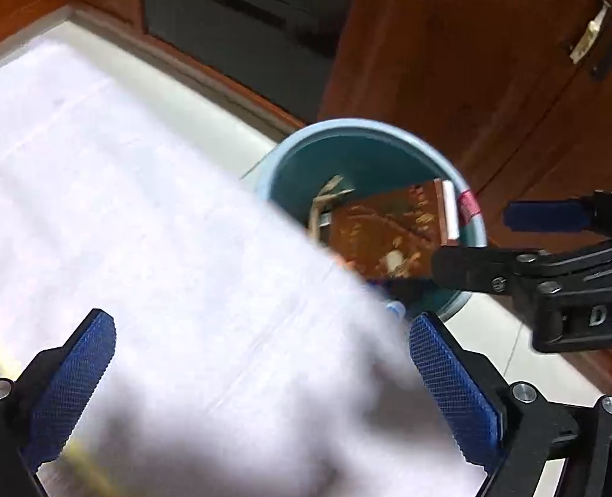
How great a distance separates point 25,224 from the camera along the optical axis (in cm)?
20.1

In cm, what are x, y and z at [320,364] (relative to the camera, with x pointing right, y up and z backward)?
(1.0, -6.9, -21.0)

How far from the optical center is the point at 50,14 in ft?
2.946

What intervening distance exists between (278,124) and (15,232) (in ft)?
2.471

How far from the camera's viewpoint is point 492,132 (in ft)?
1.786

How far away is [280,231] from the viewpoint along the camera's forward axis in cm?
24.2

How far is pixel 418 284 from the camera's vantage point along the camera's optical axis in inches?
15.51

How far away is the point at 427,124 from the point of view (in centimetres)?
61.8

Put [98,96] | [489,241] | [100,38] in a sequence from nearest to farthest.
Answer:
[98,96]
[489,241]
[100,38]

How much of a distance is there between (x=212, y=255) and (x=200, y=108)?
81.6 cm

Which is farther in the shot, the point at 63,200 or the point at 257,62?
the point at 257,62

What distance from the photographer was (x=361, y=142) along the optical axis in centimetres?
39.7

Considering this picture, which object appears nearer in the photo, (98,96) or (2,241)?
(2,241)

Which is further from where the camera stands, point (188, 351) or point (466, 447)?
point (188, 351)

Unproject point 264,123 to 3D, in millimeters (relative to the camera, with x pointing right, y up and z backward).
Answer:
(-105, 331, -928)

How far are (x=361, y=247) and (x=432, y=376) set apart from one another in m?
0.348

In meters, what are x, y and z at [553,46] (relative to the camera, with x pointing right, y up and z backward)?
(0.363, 0.268, -0.372)

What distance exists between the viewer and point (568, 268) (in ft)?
0.330

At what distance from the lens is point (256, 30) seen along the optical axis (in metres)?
0.665

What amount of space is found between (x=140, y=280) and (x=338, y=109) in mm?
612

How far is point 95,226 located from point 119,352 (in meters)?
0.087

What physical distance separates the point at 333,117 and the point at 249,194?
0.549 metres

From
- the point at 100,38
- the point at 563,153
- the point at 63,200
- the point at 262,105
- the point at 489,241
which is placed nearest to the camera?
the point at 63,200
